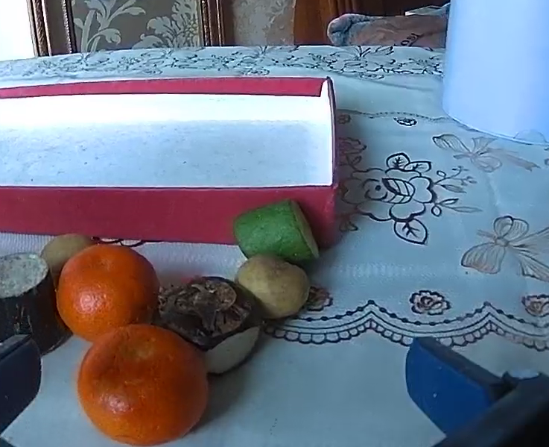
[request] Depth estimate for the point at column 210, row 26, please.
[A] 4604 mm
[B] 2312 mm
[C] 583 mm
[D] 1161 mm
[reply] D
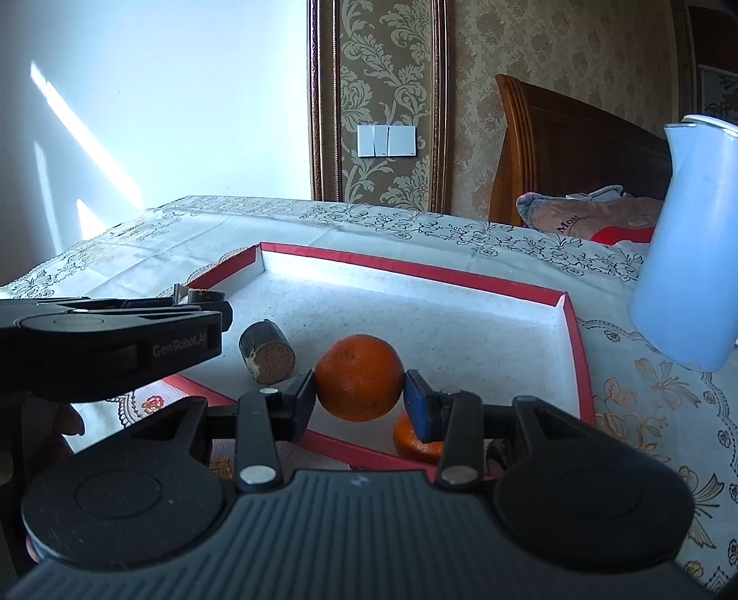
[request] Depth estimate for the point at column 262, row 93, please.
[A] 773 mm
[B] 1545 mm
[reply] A
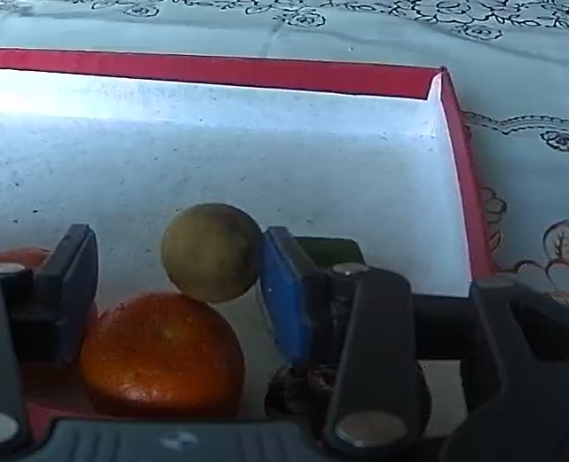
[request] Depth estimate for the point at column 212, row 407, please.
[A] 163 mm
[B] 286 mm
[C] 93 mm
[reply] A
